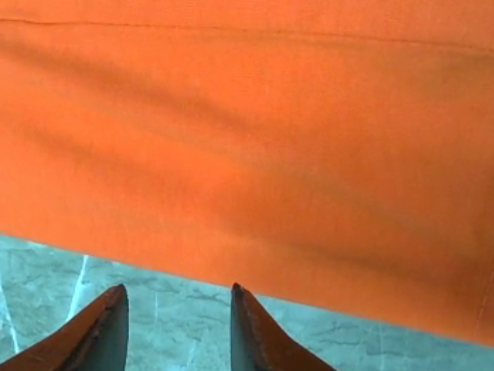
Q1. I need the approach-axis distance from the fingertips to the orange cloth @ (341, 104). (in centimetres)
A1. Roughly 4.3 centimetres ahead of the tips.

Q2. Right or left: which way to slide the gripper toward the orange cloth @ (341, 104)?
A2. Pretty sure it's right.

